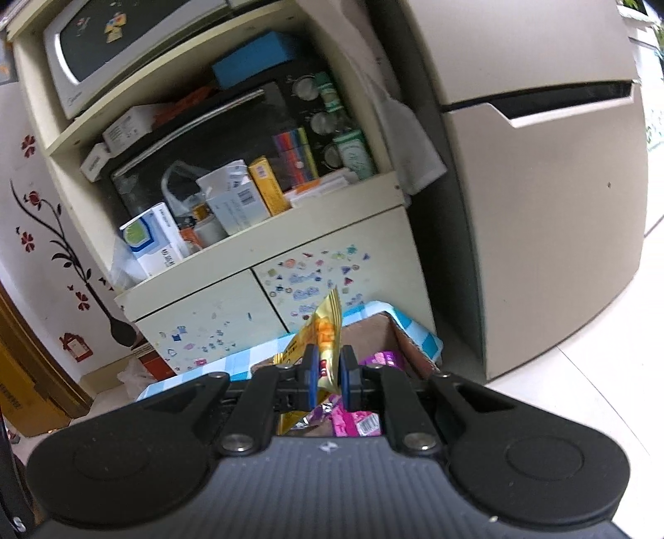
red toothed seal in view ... False
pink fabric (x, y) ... No pink fabric visible
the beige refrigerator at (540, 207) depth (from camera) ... 15.5 inches
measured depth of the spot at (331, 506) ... 1.6 inches
